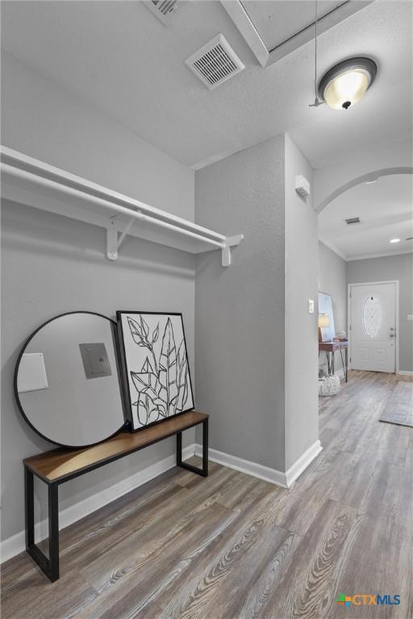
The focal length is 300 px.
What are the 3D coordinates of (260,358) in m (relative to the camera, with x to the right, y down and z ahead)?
(0.42, 0.38, 2.32)

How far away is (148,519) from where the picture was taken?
1.82 m

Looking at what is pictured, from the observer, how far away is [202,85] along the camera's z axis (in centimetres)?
182

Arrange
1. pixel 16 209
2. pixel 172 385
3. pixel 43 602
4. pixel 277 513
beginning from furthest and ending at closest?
pixel 172 385, pixel 277 513, pixel 16 209, pixel 43 602

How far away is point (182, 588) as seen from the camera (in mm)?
1353

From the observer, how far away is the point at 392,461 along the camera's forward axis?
8.49ft

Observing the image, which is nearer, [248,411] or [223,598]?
[223,598]

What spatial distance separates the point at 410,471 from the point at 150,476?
2.08 m

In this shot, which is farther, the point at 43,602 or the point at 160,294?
the point at 160,294

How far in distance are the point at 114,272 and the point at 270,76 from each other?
5.03ft

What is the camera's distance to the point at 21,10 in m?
1.39

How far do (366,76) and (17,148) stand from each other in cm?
196

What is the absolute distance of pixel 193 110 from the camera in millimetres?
2037

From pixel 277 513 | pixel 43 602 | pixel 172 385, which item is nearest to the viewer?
pixel 43 602

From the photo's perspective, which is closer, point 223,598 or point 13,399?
point 223,598

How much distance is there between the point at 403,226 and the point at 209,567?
5.48 meters

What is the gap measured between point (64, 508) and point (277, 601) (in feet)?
4.01

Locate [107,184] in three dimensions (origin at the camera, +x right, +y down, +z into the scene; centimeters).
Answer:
(-67, -85, 203)

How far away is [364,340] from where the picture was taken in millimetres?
7133

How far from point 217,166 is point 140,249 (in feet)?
3.58

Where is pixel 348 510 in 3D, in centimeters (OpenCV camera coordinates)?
(91, 129, 191)

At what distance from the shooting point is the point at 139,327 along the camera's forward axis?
2.15 meters

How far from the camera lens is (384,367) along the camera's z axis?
6852 millimetres
